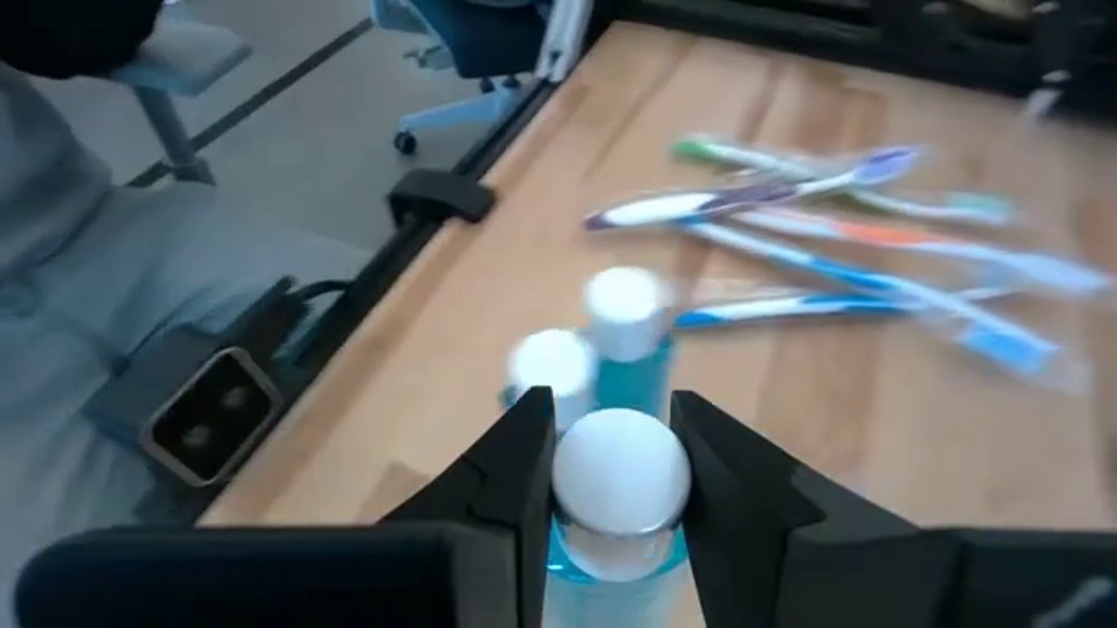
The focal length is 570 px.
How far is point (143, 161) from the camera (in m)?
1.632
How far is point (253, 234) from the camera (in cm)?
62.3
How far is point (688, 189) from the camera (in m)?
0.335
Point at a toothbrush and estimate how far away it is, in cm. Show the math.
Pixel: (685, 206)
Opposite edges: (585, 225), (917, 159)
Span in pixels = √((917 - 585)² + (225 - 159)²) = 338 px
Real span ≈ 18.9 cm
Depth = focal length · real span / span in pixels = 570 · 18.9 / 338 = 31.9 cm
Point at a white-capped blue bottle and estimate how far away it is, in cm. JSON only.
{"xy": [625, 295], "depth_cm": 16.9}
